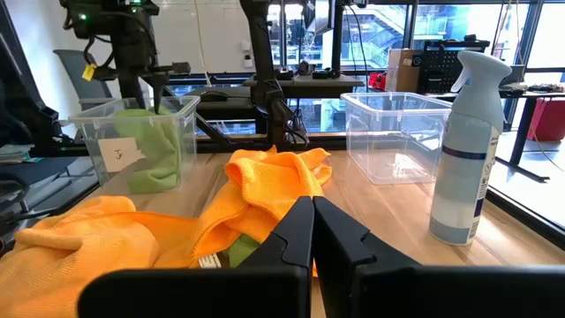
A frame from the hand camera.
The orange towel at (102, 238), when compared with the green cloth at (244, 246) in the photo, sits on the left.
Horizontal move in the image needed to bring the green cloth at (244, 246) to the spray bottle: right.
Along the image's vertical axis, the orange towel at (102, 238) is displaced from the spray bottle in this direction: down.
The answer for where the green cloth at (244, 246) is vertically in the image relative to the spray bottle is down.
